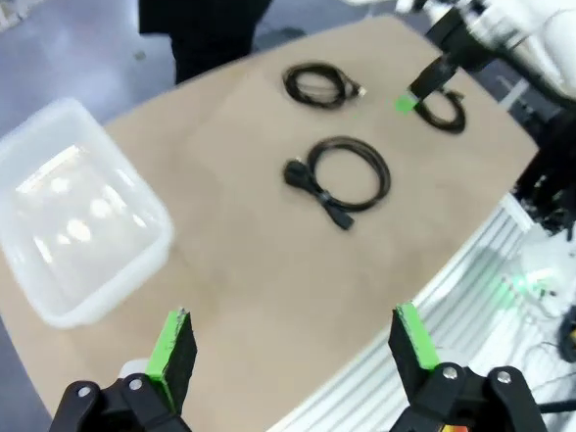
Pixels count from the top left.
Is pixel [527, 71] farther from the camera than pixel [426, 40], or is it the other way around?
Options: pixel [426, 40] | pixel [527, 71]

pixel [426, 40]

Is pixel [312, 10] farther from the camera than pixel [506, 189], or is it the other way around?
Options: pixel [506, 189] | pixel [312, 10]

pixel [312, 10]

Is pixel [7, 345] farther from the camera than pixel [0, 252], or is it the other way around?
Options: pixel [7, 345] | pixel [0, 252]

pixel [7, 345]

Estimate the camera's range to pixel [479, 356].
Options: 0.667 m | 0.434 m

0.667 m

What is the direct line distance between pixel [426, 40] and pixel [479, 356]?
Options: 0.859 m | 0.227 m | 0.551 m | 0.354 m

0.859 m

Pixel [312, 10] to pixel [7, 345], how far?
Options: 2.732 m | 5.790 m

2.732 m

